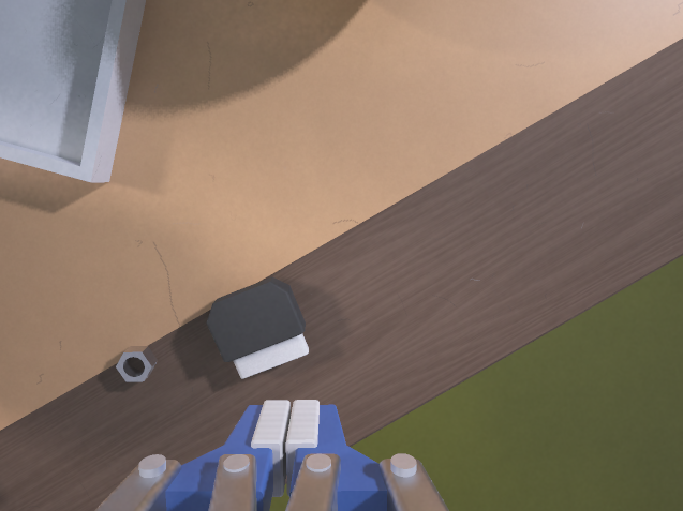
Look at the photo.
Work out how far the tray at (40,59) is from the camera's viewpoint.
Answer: 6.2 inches
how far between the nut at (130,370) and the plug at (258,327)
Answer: 2.4 inches
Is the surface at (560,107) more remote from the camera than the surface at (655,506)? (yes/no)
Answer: no
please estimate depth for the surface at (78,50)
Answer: 6.3 inches
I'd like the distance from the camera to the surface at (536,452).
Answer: 44.8 inches
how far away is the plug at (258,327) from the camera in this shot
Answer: 6.7 inches
